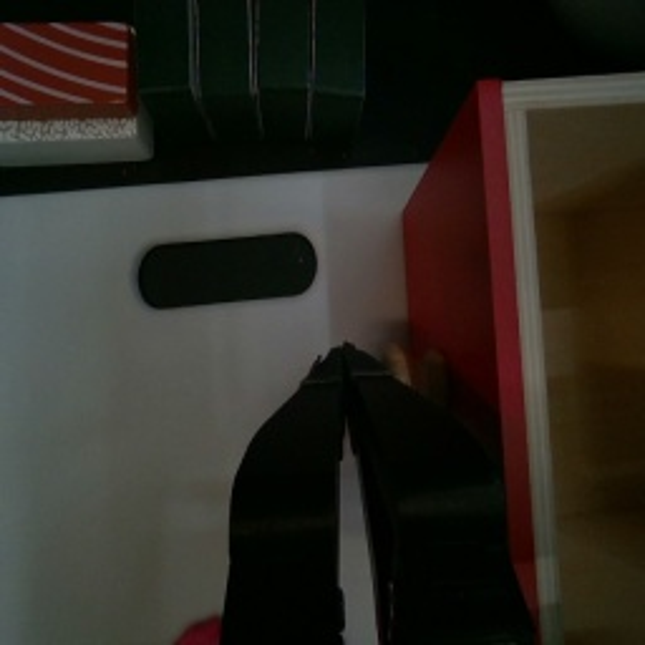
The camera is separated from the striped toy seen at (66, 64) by 7.5 inches.
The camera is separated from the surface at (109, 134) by 8.0 inches.
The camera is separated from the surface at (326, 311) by 8.8 inches.
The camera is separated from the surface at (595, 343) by 8.7 inches.
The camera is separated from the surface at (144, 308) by 8.6 inches.
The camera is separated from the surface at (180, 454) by 8.4 inches.
